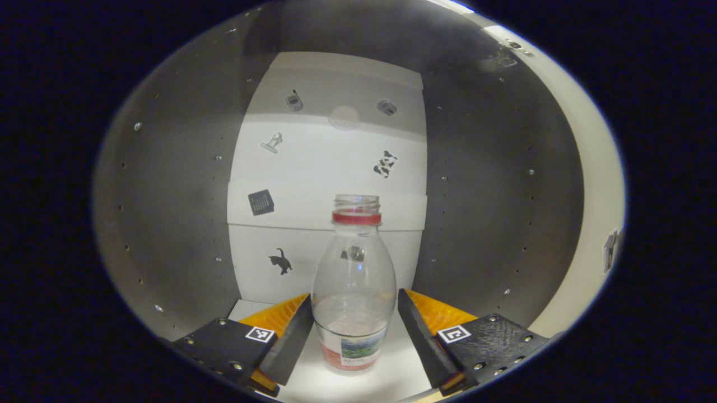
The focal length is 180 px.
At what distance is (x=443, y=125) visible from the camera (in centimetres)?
28.5

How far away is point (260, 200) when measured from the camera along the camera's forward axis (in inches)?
10.46

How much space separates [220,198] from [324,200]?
0.575 ft

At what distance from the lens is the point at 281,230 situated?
276 mm

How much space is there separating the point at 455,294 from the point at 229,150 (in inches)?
17.94

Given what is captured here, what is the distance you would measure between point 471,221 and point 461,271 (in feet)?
0.30

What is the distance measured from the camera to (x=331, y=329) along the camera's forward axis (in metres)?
0.10

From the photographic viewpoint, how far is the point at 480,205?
20.7 cm

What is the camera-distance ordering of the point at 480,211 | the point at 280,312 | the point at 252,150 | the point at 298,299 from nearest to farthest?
the point at 280,312 < the point at 298,299 < the point at 480,211 < the point at 252,150

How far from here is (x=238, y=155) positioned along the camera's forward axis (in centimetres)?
25.0

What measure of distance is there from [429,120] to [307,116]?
25.4 centimetres

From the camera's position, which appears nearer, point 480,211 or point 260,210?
point 480,211

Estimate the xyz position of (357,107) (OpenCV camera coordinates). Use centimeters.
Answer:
(-0.3, -21.6, 30.7)

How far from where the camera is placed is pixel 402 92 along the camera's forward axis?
1.091 feet

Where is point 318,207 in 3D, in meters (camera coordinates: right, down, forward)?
(-0.067, 0.008, 0.291)

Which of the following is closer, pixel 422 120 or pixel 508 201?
pixel 508 201

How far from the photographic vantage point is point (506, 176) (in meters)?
0.16

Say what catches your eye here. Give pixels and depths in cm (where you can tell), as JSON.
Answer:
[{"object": "bottle", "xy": [353, 291], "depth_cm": 10.2}, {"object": "cabinet", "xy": [168, 212]}, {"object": "white back panel", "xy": [327, 168], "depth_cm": 29.5}]
